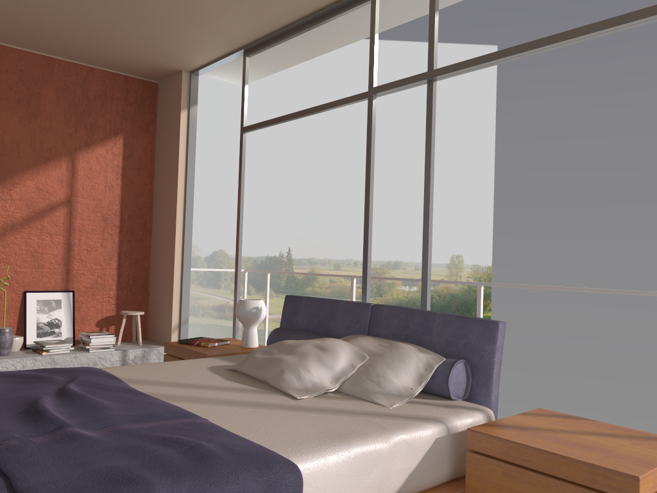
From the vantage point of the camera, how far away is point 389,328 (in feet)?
10.4

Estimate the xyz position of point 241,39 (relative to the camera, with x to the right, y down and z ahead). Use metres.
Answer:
(-0.78, -1.85, 5.09)

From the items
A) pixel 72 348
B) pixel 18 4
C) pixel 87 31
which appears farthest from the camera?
pixel 72 348

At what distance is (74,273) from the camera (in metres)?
5.80

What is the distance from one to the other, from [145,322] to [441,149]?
61.5ft

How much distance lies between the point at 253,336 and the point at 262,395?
1.46m

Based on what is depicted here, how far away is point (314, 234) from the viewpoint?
2291 cm

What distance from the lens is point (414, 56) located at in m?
23.3

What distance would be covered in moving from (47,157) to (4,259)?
1073 millimetres

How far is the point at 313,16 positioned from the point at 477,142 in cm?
1987

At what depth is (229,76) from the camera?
6.14 meters

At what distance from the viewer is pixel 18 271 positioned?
5466mm

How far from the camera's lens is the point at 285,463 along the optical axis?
69.0 inches

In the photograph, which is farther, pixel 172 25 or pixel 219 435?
pixel 172 25

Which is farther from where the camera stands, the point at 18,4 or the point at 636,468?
the point at 18,4

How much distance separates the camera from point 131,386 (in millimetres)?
2712

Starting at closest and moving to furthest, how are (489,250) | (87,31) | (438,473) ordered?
(438,473)
(87,31)
(489,250)

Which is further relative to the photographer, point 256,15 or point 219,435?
point 256,15

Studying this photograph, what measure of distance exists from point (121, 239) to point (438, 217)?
18.3 meters

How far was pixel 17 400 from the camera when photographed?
7.39ft

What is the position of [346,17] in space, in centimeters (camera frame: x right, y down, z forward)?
(14, -184, 457)

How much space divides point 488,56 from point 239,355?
2.38m

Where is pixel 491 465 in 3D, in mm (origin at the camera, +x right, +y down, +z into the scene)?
(606, 816, 2119)
